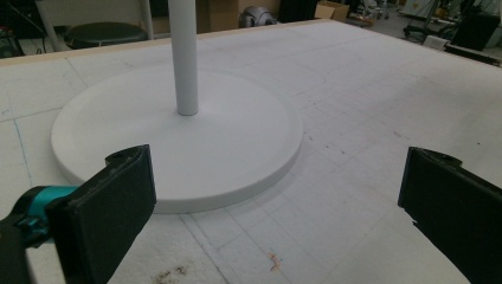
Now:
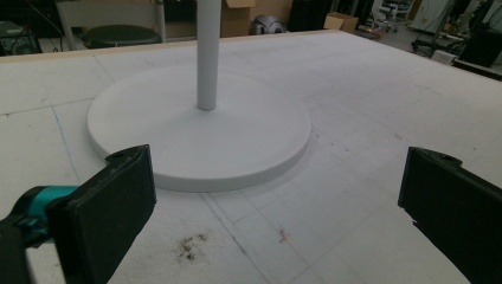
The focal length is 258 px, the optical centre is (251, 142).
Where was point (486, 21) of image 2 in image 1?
[476, 4]
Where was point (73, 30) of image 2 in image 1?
[56, 29]
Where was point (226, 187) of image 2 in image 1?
[209, 206]
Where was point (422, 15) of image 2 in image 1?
[412, 1]
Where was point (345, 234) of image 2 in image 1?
[344, 255]
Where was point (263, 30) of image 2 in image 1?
[253, 22]
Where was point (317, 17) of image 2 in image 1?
[308, 6]
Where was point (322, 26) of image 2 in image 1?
[313, 16]
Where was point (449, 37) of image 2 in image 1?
[440, 21]
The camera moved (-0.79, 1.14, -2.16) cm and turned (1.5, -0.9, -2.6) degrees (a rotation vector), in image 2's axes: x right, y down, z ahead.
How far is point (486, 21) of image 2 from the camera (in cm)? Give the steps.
Match in image 1: (476, 4)
Lens distortion: small
Corrected for the turn = (476, 4) rotated by (-1.5, 0.9, 2.6) degrees = (486, 21)
Parallax in x = 486 − 486 = 0 px, too small to triangulate
Depth by eye ≈ 290.8 cm
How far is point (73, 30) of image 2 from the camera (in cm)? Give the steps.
Match in image 1: (56, 29)
Lens distortion: small
Corrected for the turn = (56, 29) rotated by (-1.5, 0.9, 2.6) degrees = (69, 30)
Parallax in x = 69 − 73 = -4 px, too small to triangulate
Depth by eye ≈ 160.9 cm
